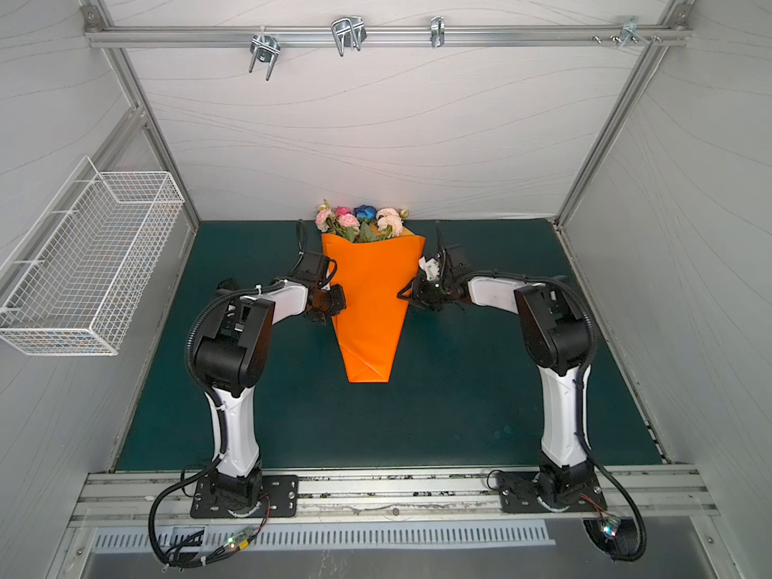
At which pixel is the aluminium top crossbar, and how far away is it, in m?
(97, 37), 0.791 m
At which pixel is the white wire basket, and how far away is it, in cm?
(77, 282), 69.6 cm
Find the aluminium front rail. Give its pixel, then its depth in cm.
(104, 497), 76.3 cm
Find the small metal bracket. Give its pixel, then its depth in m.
(437, 33), 0.804 m
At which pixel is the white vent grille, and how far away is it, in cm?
(238, 539), 69.4 cm
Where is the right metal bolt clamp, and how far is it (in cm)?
(628, 31), 78.4 cm
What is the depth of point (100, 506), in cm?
74.3
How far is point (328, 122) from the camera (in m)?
1.00
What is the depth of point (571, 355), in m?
0.58
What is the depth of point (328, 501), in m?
0.75
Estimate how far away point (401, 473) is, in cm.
78.8
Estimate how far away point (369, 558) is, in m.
0.69
